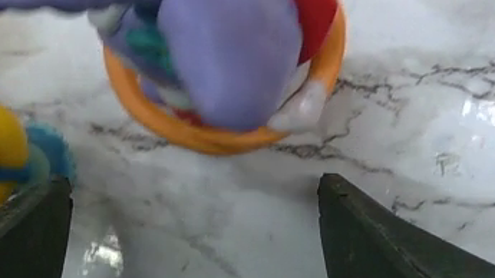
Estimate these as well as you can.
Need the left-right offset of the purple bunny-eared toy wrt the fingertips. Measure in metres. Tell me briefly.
Measured left/right from the fingertips, the purple bunny-eared toy sits 0.004 meters right.
